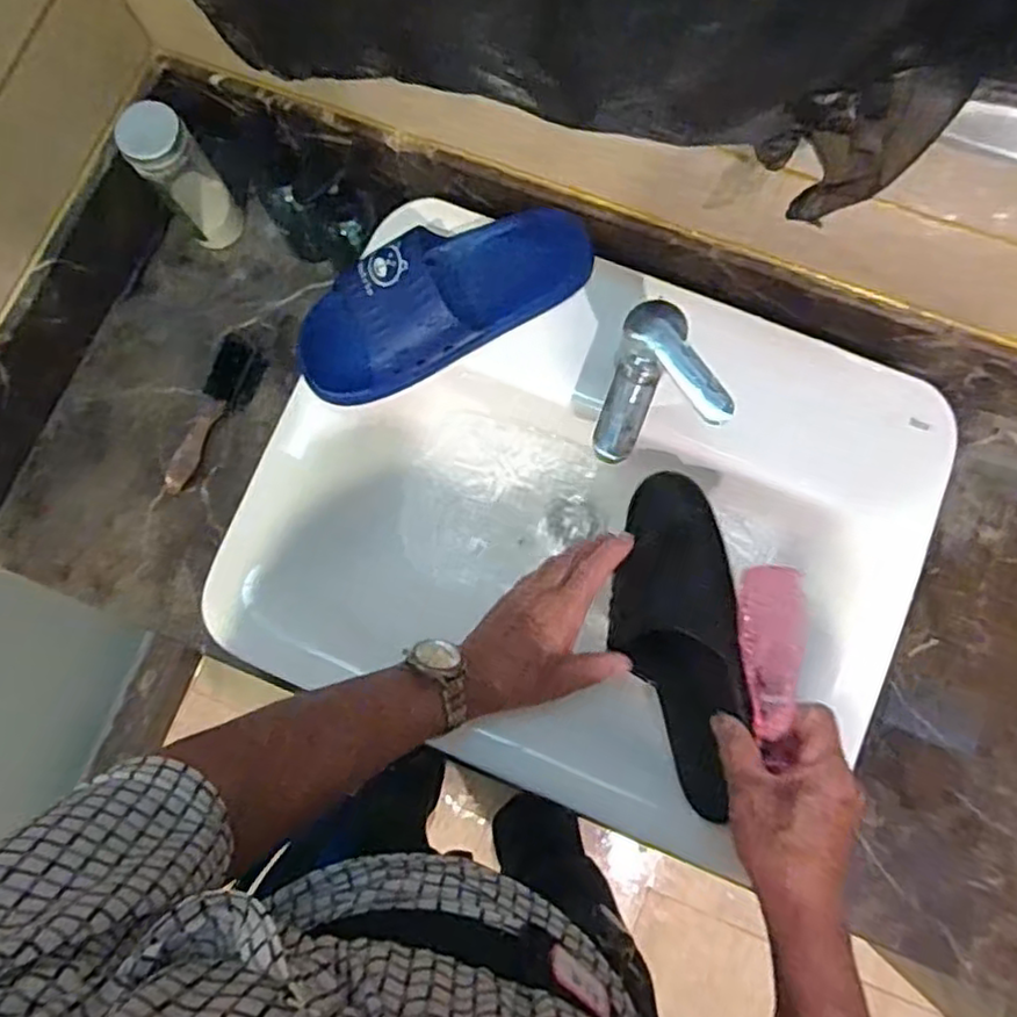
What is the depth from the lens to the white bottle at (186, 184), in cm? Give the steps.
Edges: (125, 110), (240, 237)
True size across the view ≈ 16.5 cm
Size in pixels = sqrt((240 - 125)^2 + (237 - 110)^2) = 171 px
Focal length ≈ 760 px
Depth = focal length * true size / size in pixels = 760 * 16.5 / 171 = 73.3 cm
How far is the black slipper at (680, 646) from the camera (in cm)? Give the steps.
Edges: (662, 471), (707, 821)
True size across the view ≈ 28.5 cm
Size in pixels = sqrt((707 - 662)^2 + (821 - 471)^2) = 353 px
Depth = focal length * true size / size in pixels = 760 * 28.5 / 353 = 61.4 cm
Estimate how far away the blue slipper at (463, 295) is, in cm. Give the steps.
Edges: (301, 376), (582, 222)
True size across the view ≈ 26.8 cm
Size in pixels = sqrt((582 - 301)^2 + (376 - 222)^2) = 320 px
Depth = focal length * true size / size in pixels = 760 * 26.8 / 320 = 63.6 cm
